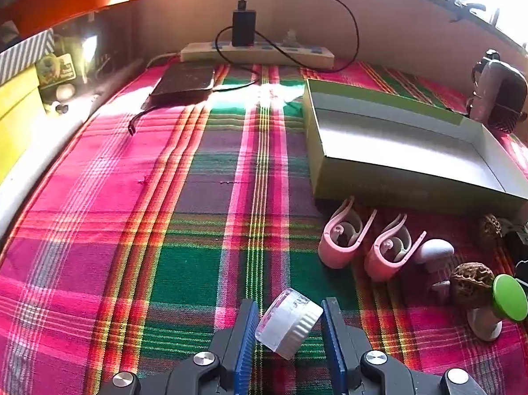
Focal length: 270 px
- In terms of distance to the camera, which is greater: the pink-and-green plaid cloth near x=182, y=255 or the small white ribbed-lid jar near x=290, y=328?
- the pink-and-green plaid cloth
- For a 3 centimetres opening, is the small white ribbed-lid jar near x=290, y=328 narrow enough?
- yes
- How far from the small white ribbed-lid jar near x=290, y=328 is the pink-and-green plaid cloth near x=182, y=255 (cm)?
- approximately 8.1 centimetres
